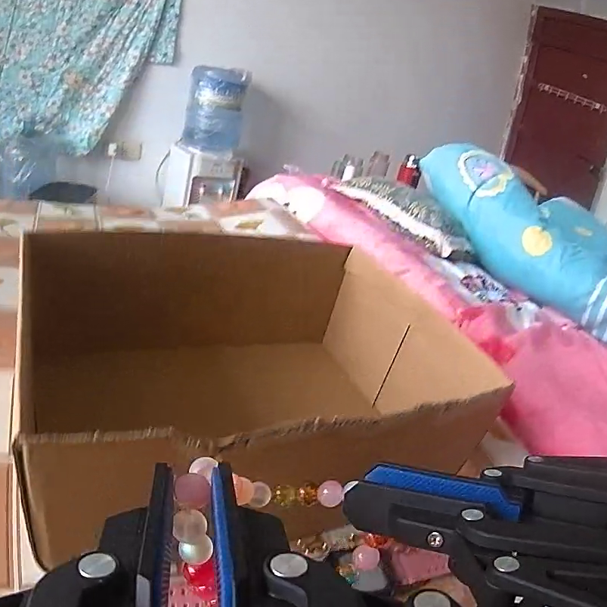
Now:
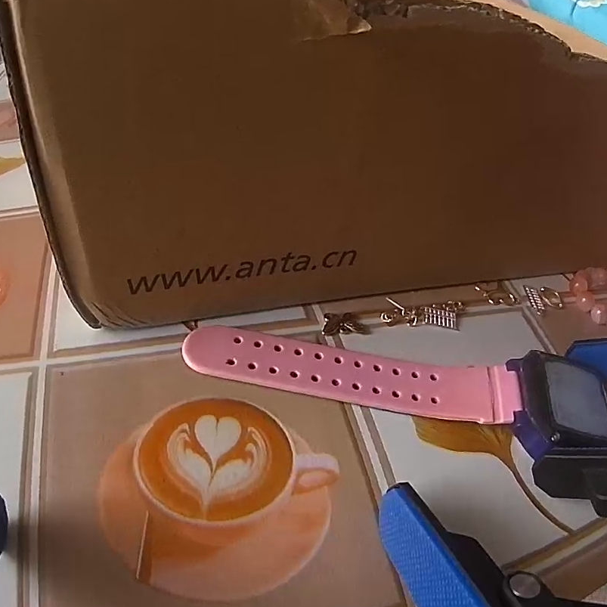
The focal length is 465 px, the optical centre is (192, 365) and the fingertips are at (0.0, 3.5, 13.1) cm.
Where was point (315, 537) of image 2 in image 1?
out of view
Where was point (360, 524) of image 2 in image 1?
out of view
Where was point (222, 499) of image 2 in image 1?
out of view
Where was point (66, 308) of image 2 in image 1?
[26, 555]
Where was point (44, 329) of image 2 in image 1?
[15, 571]
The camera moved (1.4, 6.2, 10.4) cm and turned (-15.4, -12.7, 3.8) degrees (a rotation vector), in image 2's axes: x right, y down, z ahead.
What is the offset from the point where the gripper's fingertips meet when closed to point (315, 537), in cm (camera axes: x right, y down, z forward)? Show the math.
In image 1: out of view, so can't triangulate
Depth ≈ 11.1 cm
Right of the camera ≈ 3.2 cm
Down from the camera ≈ 4.4 cm
Offset = (right, down, depth) - fingertips = (3.2, 4.4, 11.1) - (0.0, 3.5, 13.1) = (3.2, 0.9, -2.0) cm
Between the fingers? maybe
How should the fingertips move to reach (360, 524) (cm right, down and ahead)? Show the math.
In image 1: out of view, so can't triangulate
Depth ≈ 11.3 cm
Right of the camera ≈ 4.5 cm
Down from the camera ≈ 4.2 cm
Offset = (right, down, depth) - fingertips = (4.5, 4.2, 11.3) - (0.0, 3.5, 13.1) = (4.5, 0.7, -1.8) cm
Between the fingers? maybe
